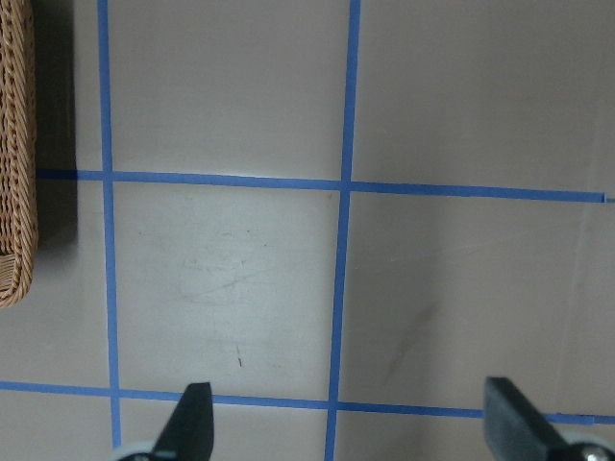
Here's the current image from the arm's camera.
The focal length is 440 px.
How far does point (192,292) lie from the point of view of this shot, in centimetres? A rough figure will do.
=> Point (192,292) sits about 47 centimetres away.
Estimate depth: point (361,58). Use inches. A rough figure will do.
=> Estimated at 17 inches.
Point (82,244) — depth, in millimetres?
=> It's 461 millimetres away.
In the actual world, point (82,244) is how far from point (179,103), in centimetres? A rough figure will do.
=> Close to 18 centimetres.
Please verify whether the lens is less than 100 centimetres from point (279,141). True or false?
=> True.
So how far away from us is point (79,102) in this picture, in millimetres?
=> Somewhere near 436 millimetres.
